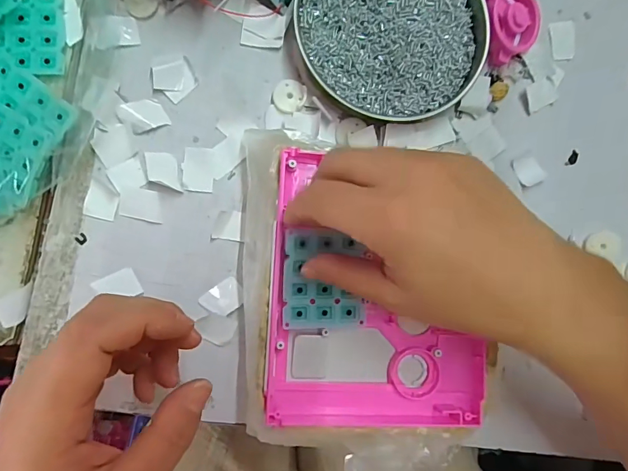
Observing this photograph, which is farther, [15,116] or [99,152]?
[99,152]

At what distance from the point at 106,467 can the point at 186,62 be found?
24.4 centimetres

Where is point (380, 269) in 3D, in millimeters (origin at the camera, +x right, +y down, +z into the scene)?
(32, 16, 200)

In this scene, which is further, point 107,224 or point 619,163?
point 619,163

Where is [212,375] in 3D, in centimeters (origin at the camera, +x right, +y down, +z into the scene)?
(-6.9, 9.5, 28.0)

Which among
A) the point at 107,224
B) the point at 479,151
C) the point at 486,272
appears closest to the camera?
the point at 486,272

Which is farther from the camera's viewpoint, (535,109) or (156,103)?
(535,109)

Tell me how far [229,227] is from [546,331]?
0.197 m

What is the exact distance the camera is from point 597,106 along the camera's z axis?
0.331m

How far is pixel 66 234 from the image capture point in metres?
0.272

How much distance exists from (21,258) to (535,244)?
28.9 centimetres

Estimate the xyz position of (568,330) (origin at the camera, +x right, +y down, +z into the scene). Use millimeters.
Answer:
(104, 39, 170)

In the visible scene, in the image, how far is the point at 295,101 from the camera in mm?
291

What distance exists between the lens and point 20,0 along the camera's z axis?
0.255 m

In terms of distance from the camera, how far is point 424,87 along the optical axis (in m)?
0.288

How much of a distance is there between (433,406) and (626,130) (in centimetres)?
27.0

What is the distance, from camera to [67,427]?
159 mm

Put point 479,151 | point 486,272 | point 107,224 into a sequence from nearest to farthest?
point 486,272, point 107,224, point 479,151

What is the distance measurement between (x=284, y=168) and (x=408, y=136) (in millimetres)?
103

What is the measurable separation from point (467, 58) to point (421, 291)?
0.663ft

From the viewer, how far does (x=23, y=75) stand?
0.247m

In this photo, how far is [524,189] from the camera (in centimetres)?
31.6

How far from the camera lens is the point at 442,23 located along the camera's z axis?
0.959ft
